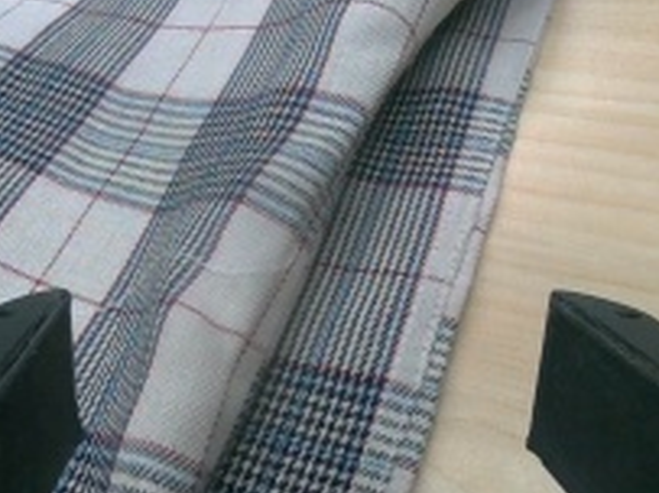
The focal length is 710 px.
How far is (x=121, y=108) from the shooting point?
0.711 feet

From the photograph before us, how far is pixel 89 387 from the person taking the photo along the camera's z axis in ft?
0.524

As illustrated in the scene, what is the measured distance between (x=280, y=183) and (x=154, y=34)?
3.85 inches

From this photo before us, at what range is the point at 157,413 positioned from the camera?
143 mm

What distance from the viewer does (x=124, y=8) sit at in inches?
9.60

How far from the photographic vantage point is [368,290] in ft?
0.573

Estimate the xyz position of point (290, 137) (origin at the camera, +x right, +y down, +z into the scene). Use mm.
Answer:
(-10, -27, 179)

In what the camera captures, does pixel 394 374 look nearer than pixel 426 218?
Yes

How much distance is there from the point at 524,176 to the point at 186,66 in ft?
0.352

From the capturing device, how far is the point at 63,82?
0.221 metres

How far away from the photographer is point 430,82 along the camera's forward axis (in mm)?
216

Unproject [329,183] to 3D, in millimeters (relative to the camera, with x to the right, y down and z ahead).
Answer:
(-1, -15, 176)

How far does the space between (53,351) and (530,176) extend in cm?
14.3

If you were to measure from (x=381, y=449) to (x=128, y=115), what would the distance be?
0.421 feet

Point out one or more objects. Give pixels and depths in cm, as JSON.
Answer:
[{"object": "cloth", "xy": [47, 141], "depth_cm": 20.5}]

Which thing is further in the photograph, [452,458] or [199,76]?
[199,76]

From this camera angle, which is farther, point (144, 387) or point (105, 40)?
point (105, 40)

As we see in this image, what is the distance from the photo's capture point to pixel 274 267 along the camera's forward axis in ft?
0.515
